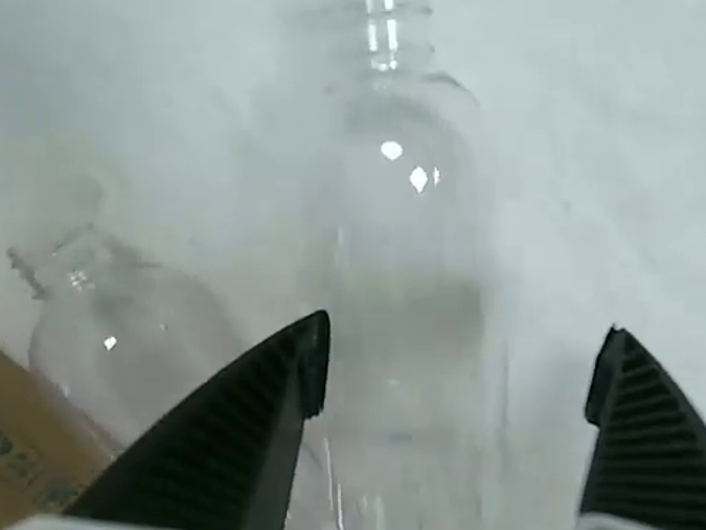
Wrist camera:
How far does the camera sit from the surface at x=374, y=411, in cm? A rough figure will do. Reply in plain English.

From where the picture was taken, the surface at x=374, y=411 is about 18 centimetres away.

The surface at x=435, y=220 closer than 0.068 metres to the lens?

no

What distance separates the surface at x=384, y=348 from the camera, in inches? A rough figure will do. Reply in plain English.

The distance between the lens and the surface at x=384, y=348 is 7 inches.

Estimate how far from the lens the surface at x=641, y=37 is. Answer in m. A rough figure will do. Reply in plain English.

The camera is separated from the surface at x=641, y=37 by 0.13 metres.

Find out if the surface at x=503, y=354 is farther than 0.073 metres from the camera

yes

